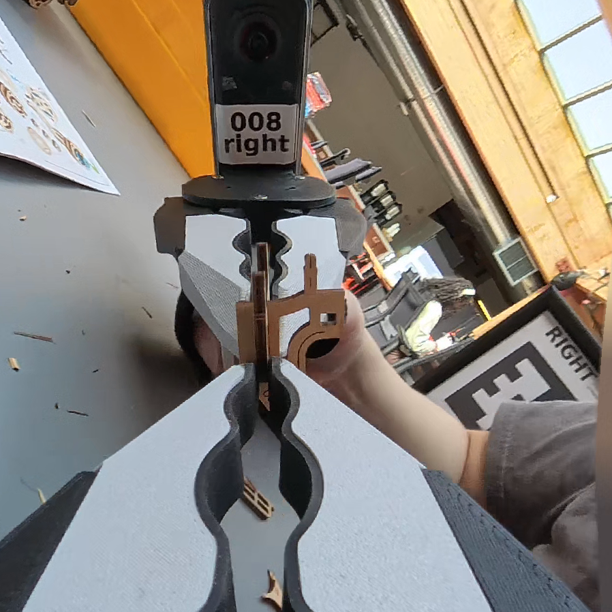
### What's the distance from my viewpoint to the point at [254, 157] (cm)?
29.6 centimeters.

### What's the distance between the point at [254, 157] and the point at [213, 13] (cm)?
6.4 centimeters.

### am i right that the point at [285, 197] is further from camera than the point at [93, 484]
Answer yes or no.
Yes.

### how far is the point at [93, 484] from the point at [96, 17] in real life
(in cm)
52.6 centimeters.

### Figure out whether the point at [96, 17] or the point at [213, 13] is nearer the camera.
The point at [213, 13].

